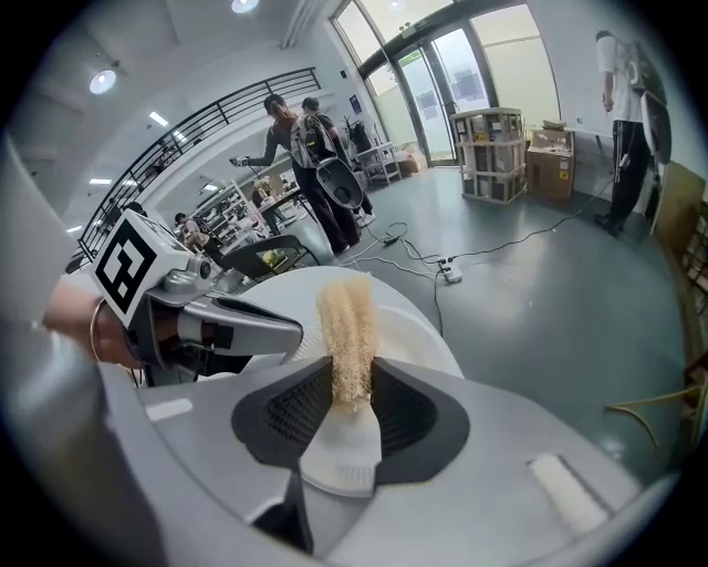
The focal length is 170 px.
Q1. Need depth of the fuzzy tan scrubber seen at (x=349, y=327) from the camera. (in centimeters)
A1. ~10.5 cm

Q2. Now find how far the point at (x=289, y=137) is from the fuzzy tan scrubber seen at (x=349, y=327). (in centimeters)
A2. ~148.0 cm

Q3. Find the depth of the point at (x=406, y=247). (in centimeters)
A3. ~132.9 cm

